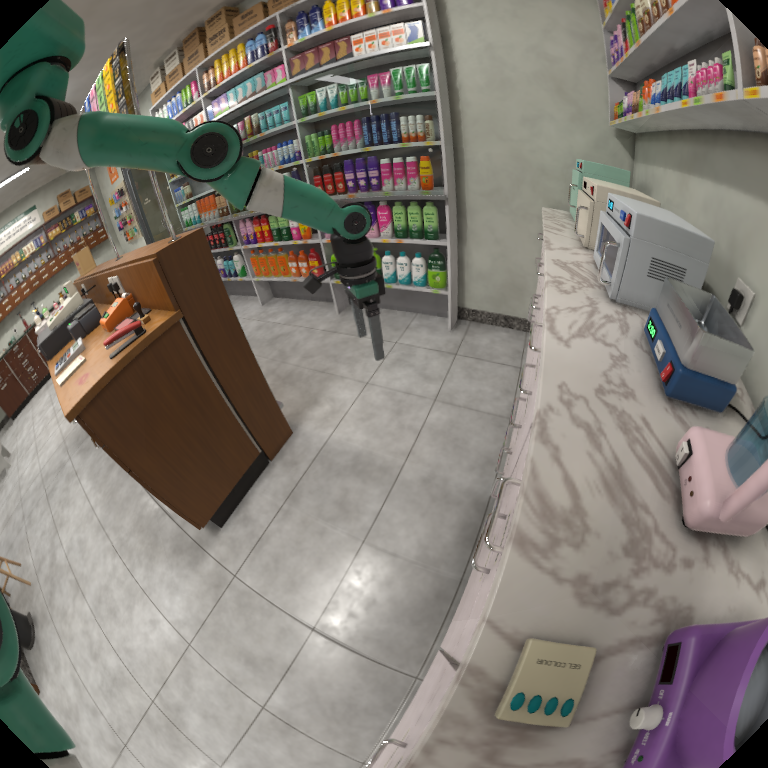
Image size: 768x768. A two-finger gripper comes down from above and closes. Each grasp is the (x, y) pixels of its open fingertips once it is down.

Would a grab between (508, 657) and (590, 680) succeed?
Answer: Yes

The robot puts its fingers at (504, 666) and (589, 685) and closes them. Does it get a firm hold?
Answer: Yes

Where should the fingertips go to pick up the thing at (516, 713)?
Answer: [[500, 675], [589, 687]]

